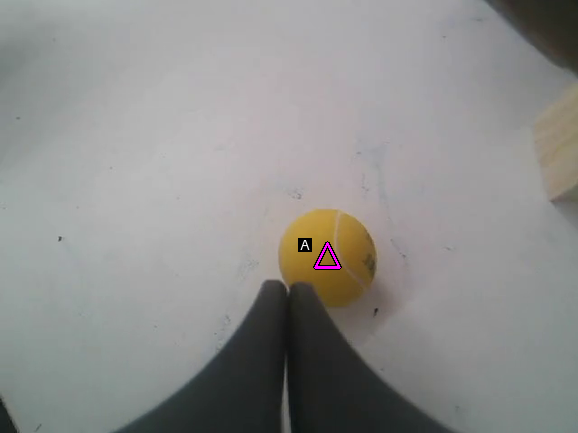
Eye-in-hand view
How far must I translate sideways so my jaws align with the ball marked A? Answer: Right by 24mm.
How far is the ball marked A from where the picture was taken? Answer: About 251mm.
